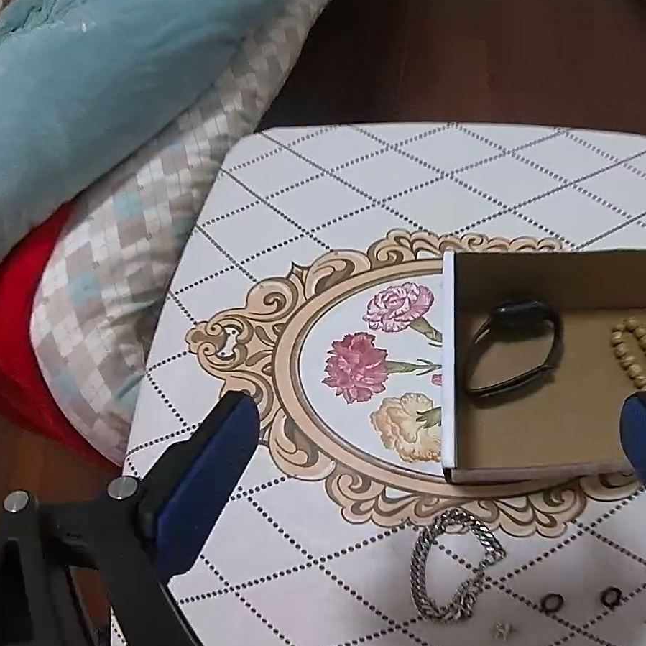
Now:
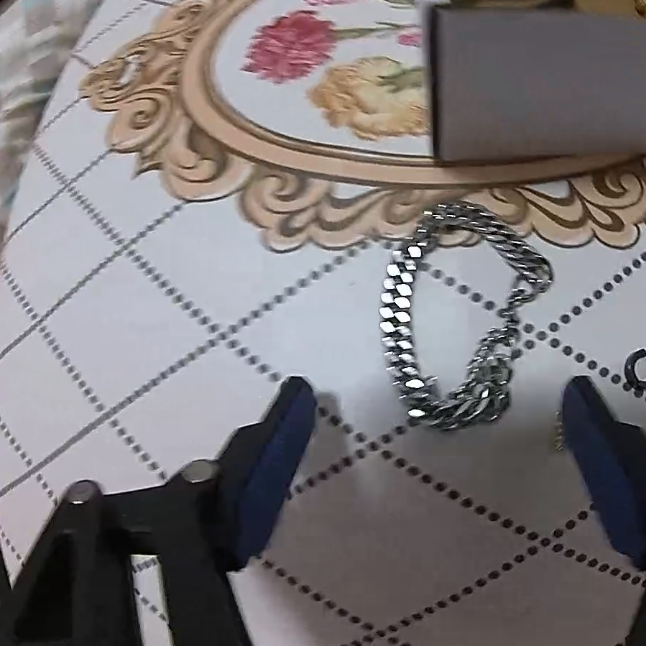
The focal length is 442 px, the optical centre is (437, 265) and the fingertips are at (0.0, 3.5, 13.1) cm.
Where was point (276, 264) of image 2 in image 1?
[349, 529]
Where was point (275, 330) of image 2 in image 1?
[347, 564]
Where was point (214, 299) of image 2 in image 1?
[310, 541]
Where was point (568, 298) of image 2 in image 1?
[513, 565]
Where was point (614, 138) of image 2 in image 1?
[561, 473]
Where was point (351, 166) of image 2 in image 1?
[397, 477]
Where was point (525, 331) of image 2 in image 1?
[486, 580]
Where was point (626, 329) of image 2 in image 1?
[545, 582]
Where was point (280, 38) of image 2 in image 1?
[348, 358]
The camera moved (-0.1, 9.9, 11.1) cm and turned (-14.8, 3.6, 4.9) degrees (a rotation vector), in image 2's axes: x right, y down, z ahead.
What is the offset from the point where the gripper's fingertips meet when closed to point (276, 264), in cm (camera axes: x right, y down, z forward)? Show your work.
In image 1: (349, 529)
Lens distortion: too large to triangulate
Depth ≈ 14.4 cm
Right of the camera ≈ -5.5 cm
Down from the camera ≈ 0.0 cm
From the fingertips = (right, down, depth) − fingertips = (-5.5, 0.0, 14.4) − (0.0, 3.5, 13.1) = (-5.5, -3.5, 1.3) cm
Would the fingertips close on that exact spot? no
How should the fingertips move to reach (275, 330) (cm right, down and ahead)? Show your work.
In image 1: (347, 564)
Lens distortion: too large to triangulate
Depth ≈ 13.7 cm
Right of the camera ≈ -5.3 cm
Down from the camera ≈ 2.1 cm
From the fingertips = (right, down, depth) − fingertips = (-5.3, 2.1, 13.7) − (0.0, 3.5, 13.1) = (-5.3, -1.4, 0.6) cm
Would the fingertips close on that exact spot? no
